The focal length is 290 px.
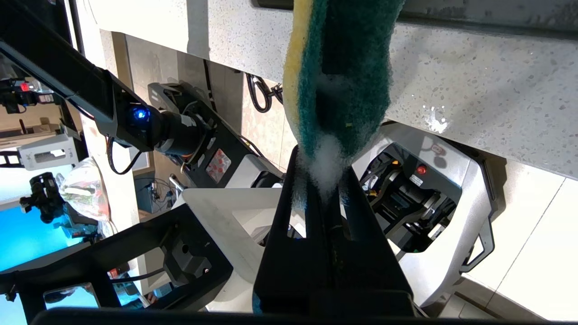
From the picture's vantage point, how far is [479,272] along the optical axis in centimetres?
109.6

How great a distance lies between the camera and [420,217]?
1.006 m

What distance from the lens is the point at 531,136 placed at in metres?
0.246

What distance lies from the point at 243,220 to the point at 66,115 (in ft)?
6.074

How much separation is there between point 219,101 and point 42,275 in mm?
1917

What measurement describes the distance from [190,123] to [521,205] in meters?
1.068

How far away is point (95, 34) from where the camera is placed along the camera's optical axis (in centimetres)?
99.8

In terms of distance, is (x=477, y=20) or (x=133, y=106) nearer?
(x=477, y=20)

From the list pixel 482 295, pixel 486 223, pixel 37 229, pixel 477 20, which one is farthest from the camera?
pixel 37 229

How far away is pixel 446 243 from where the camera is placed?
0.926 m

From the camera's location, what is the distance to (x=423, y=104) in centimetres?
30.2

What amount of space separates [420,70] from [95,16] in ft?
3.602

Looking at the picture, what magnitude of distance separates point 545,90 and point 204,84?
211.0cm

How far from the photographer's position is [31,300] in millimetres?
218

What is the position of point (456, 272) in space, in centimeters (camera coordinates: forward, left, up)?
(94.9, -54.3, -36.2)

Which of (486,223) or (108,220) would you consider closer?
(486,223)

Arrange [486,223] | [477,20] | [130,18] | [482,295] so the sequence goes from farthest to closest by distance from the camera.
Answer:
[482,295], [486,223], [130,18], [477,20]

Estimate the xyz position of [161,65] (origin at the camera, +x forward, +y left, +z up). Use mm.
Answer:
(2491, 1115, 835)

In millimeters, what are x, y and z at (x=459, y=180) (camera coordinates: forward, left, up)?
(866, -502, -52)

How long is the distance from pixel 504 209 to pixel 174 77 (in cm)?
233.1

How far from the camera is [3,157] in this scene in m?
1.630

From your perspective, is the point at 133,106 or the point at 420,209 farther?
the point at 420,209

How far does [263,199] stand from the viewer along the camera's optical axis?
41.7 cm
